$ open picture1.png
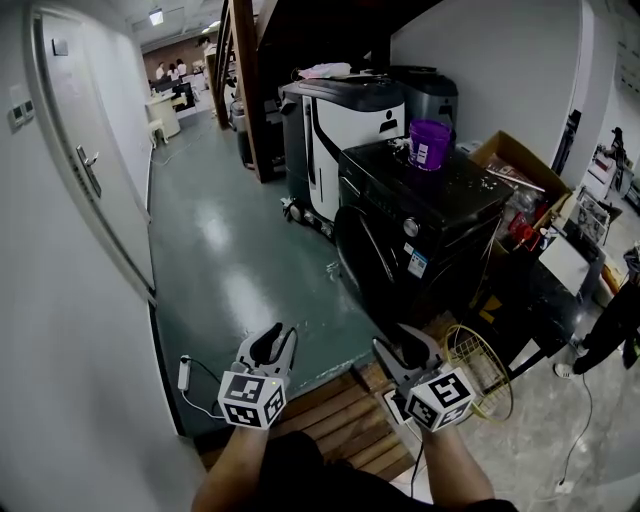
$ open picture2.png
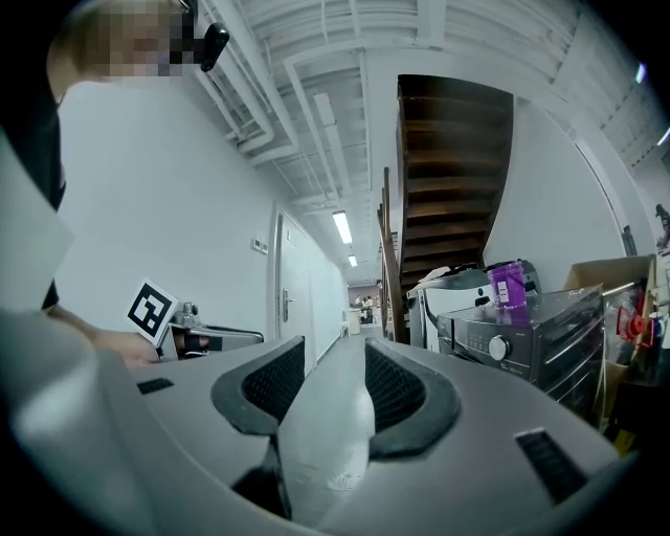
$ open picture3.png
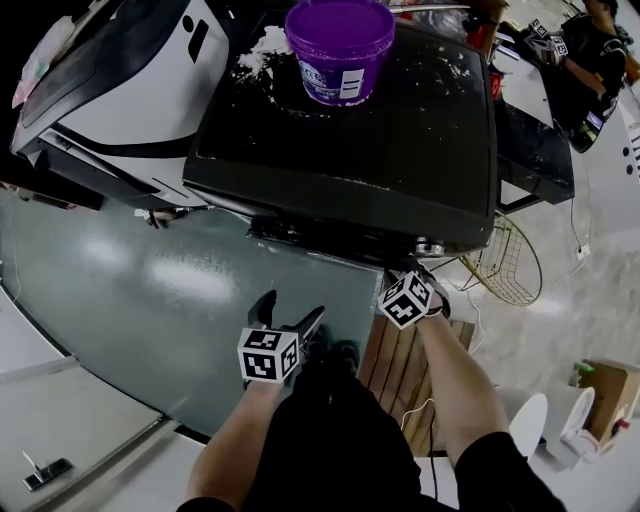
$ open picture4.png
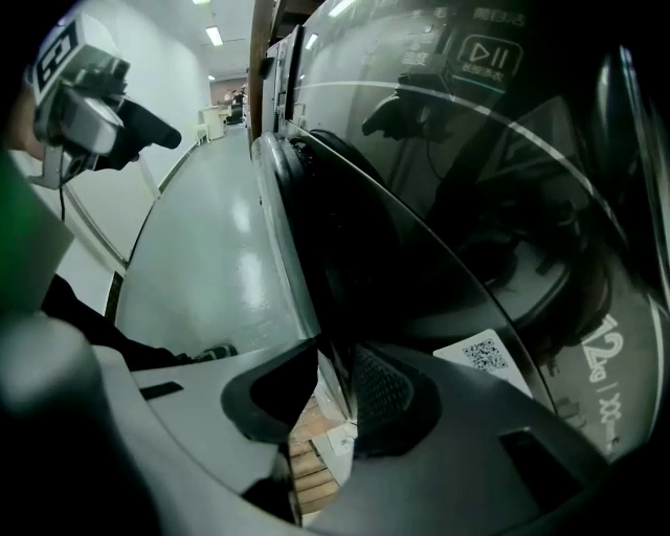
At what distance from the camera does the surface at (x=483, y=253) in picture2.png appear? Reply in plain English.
The camera is separated from the surface at (x=483, y=253) in picture2.png by 1.74 m.
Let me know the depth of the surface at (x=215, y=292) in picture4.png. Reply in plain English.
From where the picture was taken, the surface at (x=215, y=292) in picture4.png is about 0.70 m away.
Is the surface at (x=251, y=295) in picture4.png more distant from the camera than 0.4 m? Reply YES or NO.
YES.
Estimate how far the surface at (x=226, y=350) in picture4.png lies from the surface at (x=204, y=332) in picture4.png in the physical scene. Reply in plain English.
The vector from the surface at (x=204, y=332) in picture4.png to the surface at (x=226, y=350) in picture4.png has a length of 0.16 m.
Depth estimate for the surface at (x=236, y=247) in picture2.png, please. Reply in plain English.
By my estimate, the surface at (x=236, y=247) in picture2.png is 1.05 m from the camera.
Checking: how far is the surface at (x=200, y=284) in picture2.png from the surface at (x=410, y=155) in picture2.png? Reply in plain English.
The surface at (x=410, y=155) in picture2.png lies at a distance from the surface at (x=200, y=284) in picture2.png of about 1.87 m.
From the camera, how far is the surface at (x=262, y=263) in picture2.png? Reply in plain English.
The camera sees the surface at (x=262, y=263) in picture2.png at a depth of 1.35 m.
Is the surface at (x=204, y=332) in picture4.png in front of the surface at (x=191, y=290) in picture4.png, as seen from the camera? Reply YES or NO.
YES.
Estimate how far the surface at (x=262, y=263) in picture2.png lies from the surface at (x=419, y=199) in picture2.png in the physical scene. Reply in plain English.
Between the surface at (x=419, y=199) in picture2.png and the surface at (x=262, y=263) in picture2.png, the distance is 1.69 m.
